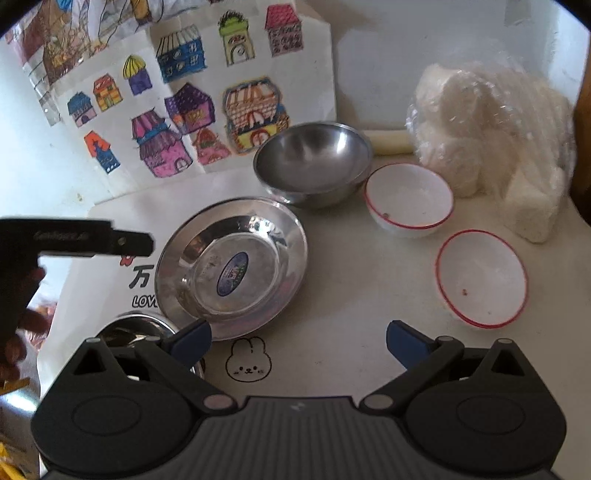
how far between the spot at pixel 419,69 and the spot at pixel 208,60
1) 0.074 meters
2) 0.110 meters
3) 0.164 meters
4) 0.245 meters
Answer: 4) 0.245 meters
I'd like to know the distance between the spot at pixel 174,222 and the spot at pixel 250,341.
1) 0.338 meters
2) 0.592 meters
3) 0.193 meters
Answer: 3) 0.193 meters
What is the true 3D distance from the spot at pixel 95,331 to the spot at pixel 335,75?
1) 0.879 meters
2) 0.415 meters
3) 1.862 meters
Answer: 2) 0.415 meters
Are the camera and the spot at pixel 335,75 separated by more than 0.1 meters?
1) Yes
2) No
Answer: 1) Yes
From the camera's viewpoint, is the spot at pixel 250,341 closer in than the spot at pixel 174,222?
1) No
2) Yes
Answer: 2) Yes
